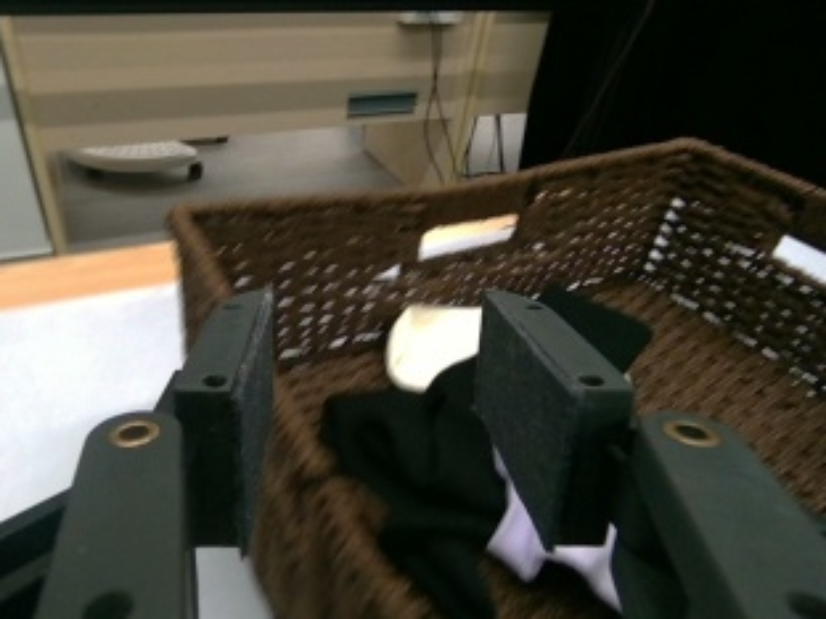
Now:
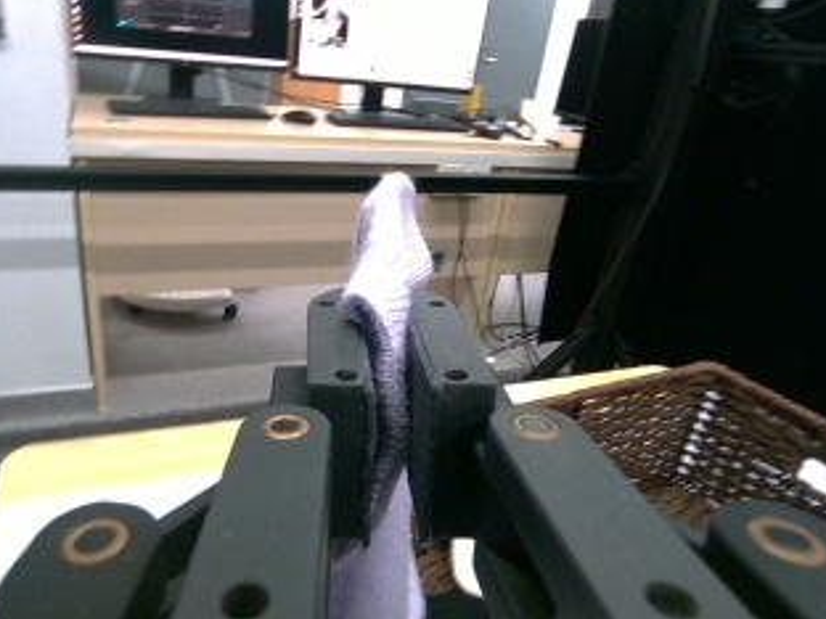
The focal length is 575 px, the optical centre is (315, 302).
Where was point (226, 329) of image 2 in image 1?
[192, 189]
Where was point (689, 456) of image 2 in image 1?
[657, 250]
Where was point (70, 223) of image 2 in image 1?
out of view
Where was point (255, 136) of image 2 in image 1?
out of view
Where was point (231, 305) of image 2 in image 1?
[196, 164]
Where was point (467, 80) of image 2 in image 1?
out of view
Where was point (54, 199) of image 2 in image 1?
out of view
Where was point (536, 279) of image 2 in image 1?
[515, 122]
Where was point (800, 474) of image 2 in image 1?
[776, 252]
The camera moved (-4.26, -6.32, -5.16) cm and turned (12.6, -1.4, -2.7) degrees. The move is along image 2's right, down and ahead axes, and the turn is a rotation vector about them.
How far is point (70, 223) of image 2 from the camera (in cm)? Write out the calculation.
Match in image 1: out of view, so can't triangulate
Estimated depth ≈ 132.1 cm
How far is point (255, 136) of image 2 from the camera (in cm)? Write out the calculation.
Match in image 1: out of view, so can't triangulate
Estimated depth ≈ 141.0 cm
